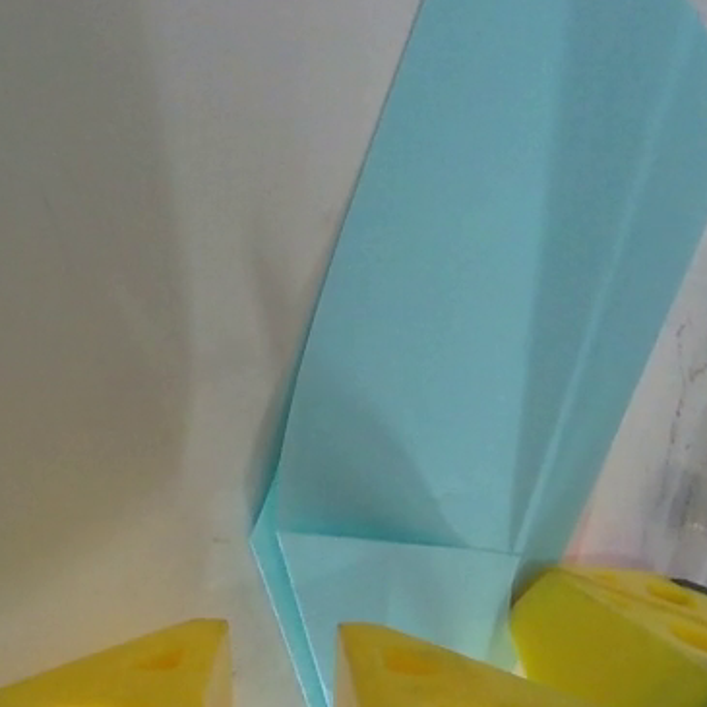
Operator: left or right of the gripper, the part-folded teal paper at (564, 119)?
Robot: Right.
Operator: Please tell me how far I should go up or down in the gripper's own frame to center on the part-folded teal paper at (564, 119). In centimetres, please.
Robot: Up 5.6 centimetres.
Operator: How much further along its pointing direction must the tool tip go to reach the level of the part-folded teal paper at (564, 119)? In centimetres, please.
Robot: 5.9 centimetres.
